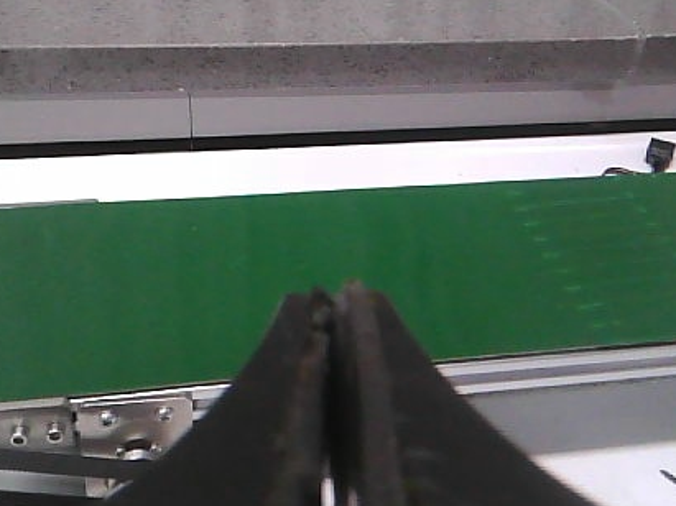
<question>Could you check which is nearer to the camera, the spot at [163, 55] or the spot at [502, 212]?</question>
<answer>the spot at [502, 212]</answer>
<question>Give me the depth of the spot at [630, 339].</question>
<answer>about 40.3 centimetres</answer>
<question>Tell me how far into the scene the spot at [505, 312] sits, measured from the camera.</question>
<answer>about 41.5 centimetres</answer>
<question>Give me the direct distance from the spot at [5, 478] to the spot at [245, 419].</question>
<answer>about 31.8 centimetres</answer>
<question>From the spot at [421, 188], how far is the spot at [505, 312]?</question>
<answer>about 12.0 centimetres</answer>
